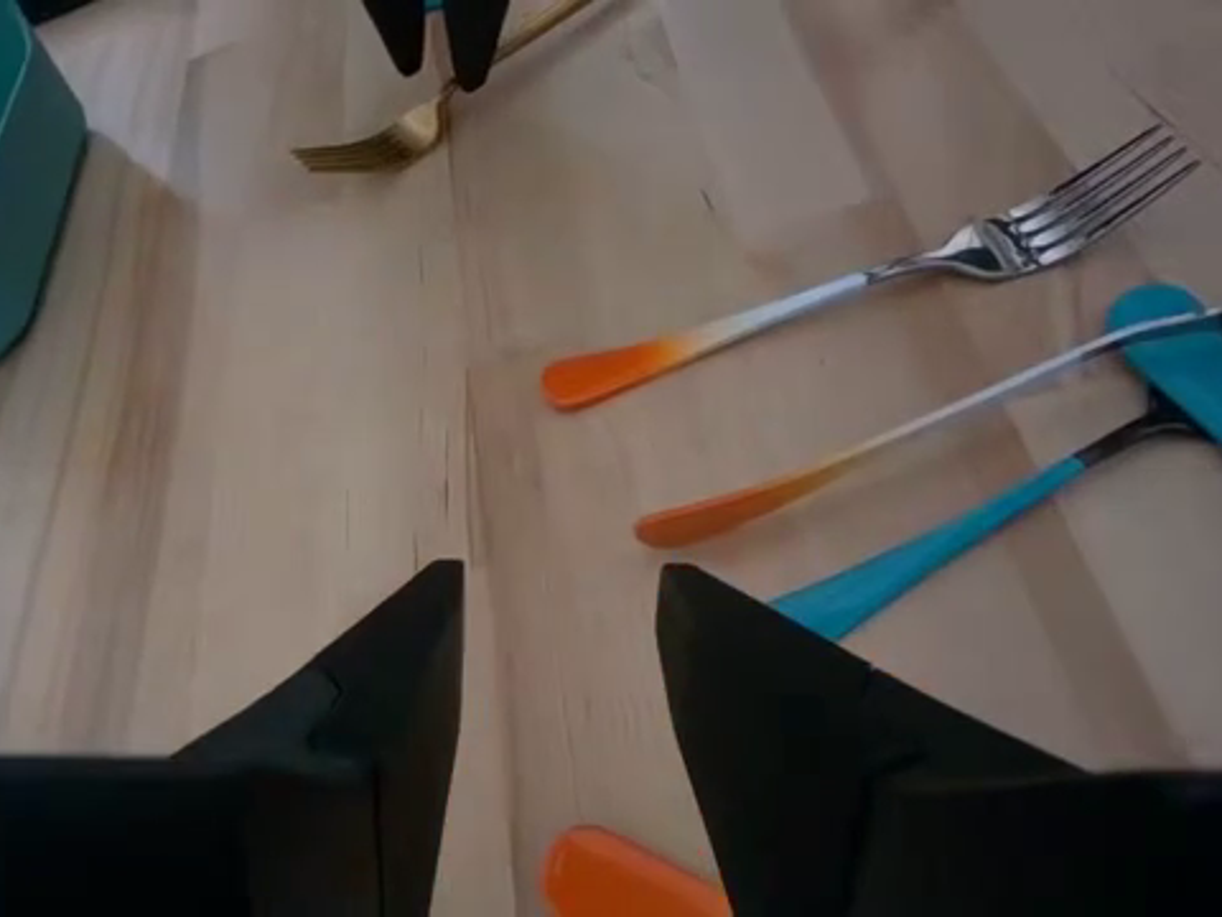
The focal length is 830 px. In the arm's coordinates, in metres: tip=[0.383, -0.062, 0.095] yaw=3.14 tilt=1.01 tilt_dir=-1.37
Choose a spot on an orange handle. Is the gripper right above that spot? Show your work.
Orange handle: at (635, 874)
Spot straight below the gripper: (681, 797)
Error right in the image ≈ -0.012 m
Error up in the image ≈ -0.015 m
Image right, in the arm's axes = (cos(yaw), sin(yaw)) = (cos(3.14), sin(3.14)) = (-1.000, 0.002)
Image up, in the arm's axes = (-sin(yaw), cos(yaw)) = (-0.002, -1.000)
Move = error right × image right + error up × image up = -0.012 × (-1.000, 0.002) + (-0.015) × (-0.002, -1.000) = (0.012, 0.015) m
Target = tip + move = (0.383, -0.062) + (0.012, 0.015) = (0.395, -0.047) m
Length of the move = √(0.012² + 0.015²) = 0.019 m
Lined up (within 0.02 m)? 0.019 < 0.02, so yes
